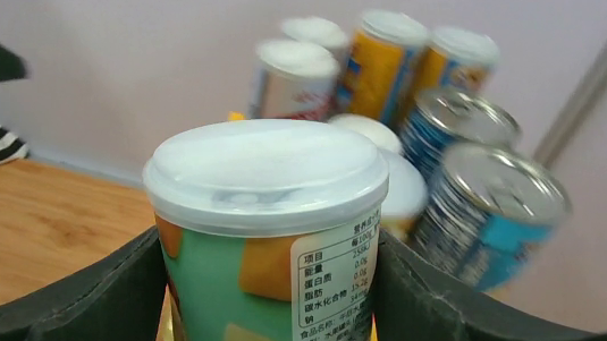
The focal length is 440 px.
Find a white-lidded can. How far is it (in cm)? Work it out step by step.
Location: (297, 73)
Endpoints: (256, 77), (333, 86)
Size in pixels = sqrt((333 - 256)^2 + (86 - 77)^2) = 78 px
Real size: about 6.2 cm
Depth = focal length * real size / size in pixels = 440 * 6.2 / 78 = 35.0 cm
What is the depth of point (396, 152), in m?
0.358
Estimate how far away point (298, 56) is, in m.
0.349
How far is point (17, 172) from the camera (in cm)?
84.7
